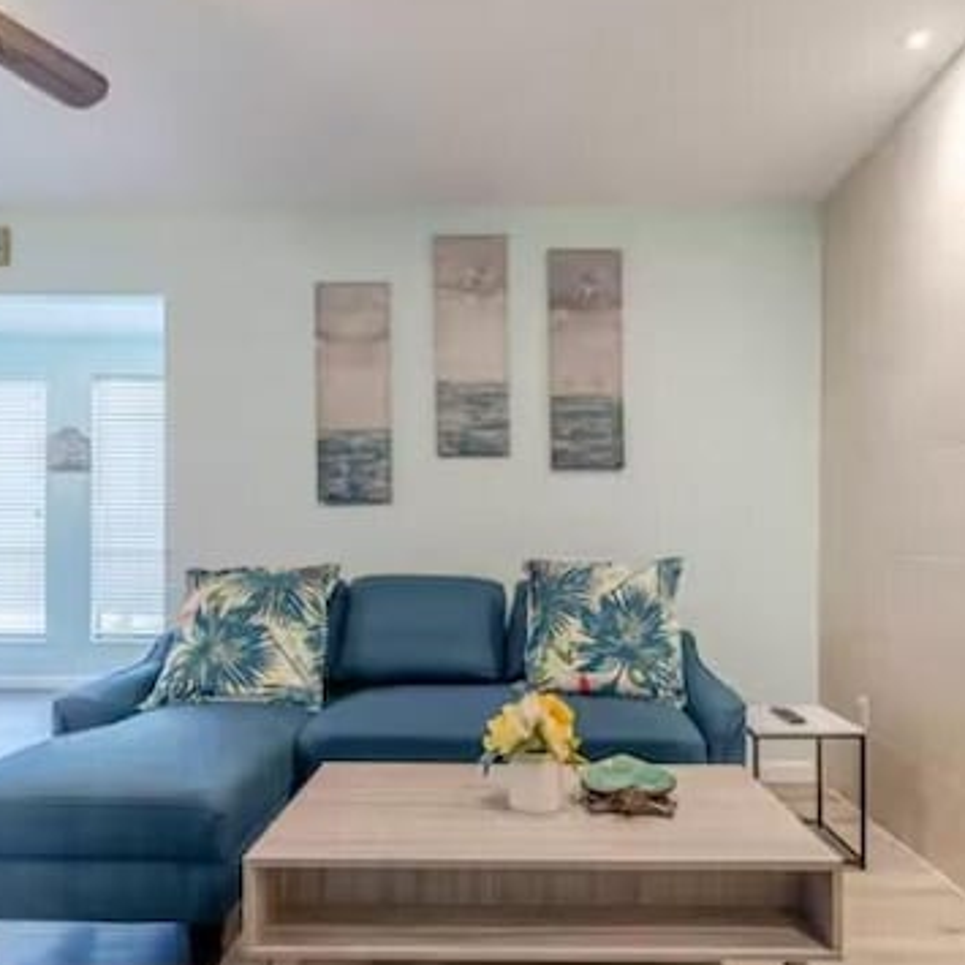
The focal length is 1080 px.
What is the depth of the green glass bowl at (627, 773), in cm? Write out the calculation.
Edges: (579, 773), (673, 773)
Physical size ≈ 20.9 cm
Size in pixels = 673 − 579 = 94 px
Distance from the camera = focal length × physical size / size in pixels = 1080 × 20.9 / 94 = 240.1 cm
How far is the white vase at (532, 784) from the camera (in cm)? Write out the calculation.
Edges: (503, 784), (567, 784)
Physical size ≈ 13.7 cm
Size in pixels = 567 − 503 = 64 px
Distance from the camera = focal length × physical size / size in pixels = 1080 × 13.7 / 64 = 231.2 cm
